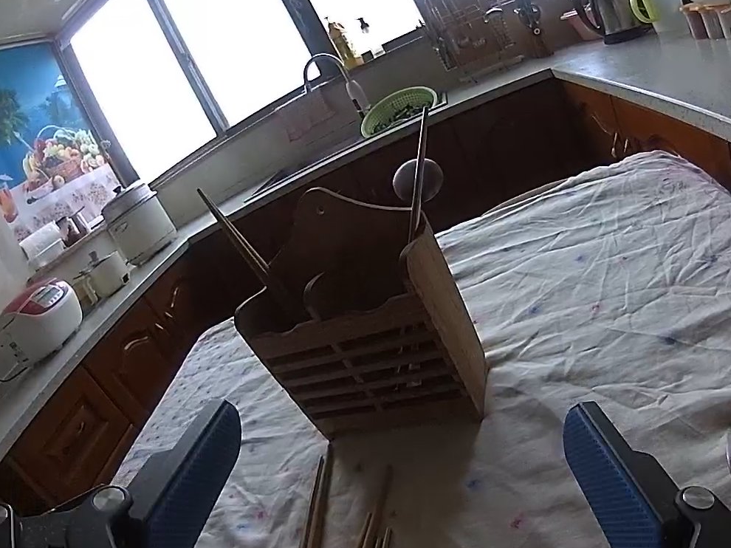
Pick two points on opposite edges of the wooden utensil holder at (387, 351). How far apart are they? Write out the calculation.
Actual size ≈ 18.8 cm
Edges: (300, 200), (399, 426)
Apparent size = √((399 − 300)² + (426 − 200)²) = 247 px
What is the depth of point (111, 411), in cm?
105.1
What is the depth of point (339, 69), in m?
1.831
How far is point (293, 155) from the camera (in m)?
1.981
